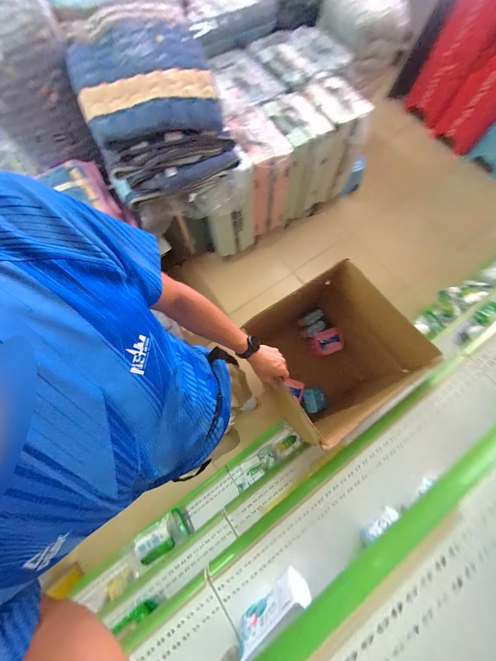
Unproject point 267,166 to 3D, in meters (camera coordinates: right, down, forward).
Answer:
(0.109, -0.907, 1.260)

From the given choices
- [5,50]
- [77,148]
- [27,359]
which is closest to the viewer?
[27,359]

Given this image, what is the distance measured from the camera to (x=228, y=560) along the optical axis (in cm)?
53.1

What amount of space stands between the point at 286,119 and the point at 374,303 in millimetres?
1358

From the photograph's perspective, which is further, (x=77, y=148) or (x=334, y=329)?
(x=77, y=148)

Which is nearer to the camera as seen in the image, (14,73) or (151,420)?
(151,420)

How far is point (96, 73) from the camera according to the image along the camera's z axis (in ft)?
3.092

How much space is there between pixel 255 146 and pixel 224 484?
1.840 meters

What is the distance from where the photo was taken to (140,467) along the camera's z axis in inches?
11.28

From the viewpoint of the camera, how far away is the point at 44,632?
276 millimetres

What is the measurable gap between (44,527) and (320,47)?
251.6 centimetres

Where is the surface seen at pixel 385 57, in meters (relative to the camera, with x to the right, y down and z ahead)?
(0.938, -1.867, 1.561)

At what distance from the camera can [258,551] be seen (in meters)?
0.538

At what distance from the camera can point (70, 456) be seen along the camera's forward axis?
7.67 inches

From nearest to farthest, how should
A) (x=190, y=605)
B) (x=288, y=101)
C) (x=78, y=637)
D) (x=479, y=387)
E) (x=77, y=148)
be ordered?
(x=78, y=637) → (x=190, y=605) → (x=479, y=387) → (x=77, y=148) → (x=288, y=101)

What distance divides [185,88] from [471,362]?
4.542ft

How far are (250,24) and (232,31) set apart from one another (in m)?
0.138

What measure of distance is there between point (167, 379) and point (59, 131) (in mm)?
1574

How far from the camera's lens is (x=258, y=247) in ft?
6.102

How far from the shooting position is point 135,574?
1.021 m

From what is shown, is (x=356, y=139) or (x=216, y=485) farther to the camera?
(x=356, y=139)

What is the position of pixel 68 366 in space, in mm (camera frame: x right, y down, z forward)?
(-149, 30, 189)

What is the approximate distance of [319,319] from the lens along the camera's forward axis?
1.046 metres
